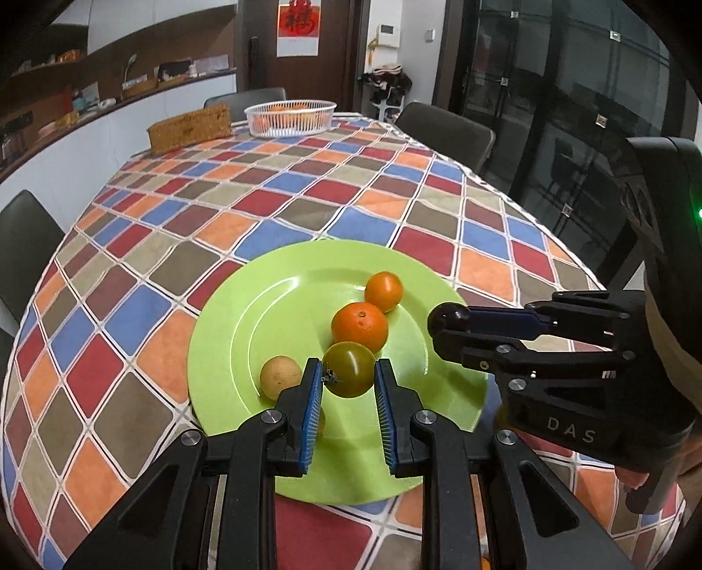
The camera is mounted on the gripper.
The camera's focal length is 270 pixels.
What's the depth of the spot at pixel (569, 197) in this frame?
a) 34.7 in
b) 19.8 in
a
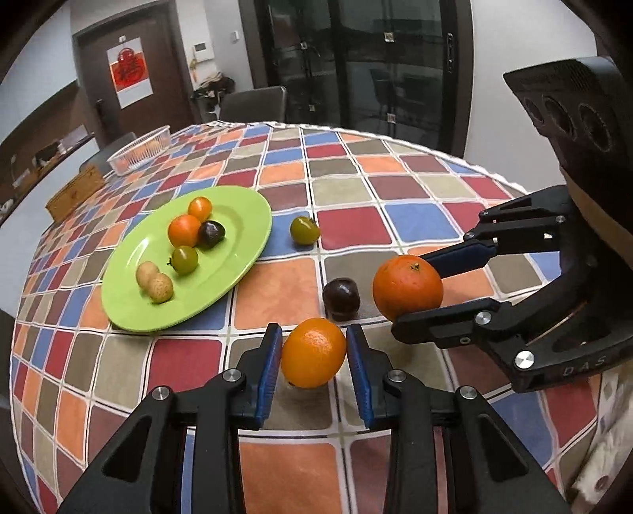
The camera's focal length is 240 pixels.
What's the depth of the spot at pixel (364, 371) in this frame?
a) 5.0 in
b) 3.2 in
b
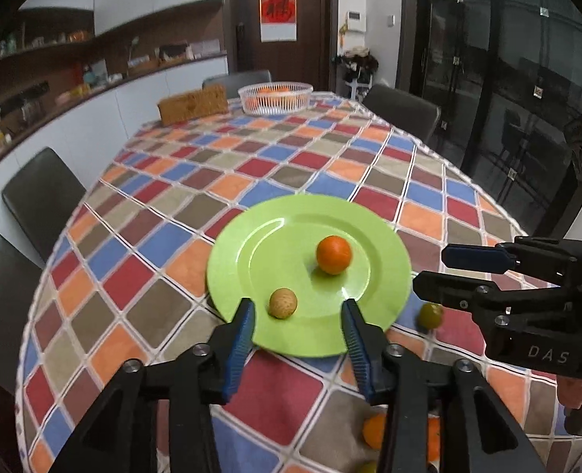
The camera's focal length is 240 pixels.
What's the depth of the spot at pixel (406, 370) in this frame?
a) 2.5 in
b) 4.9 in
a
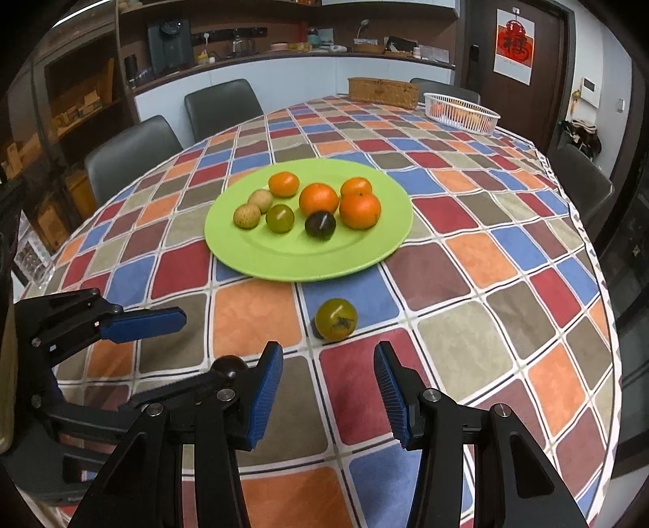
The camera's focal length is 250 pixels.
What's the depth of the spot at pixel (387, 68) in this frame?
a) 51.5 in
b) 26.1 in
a
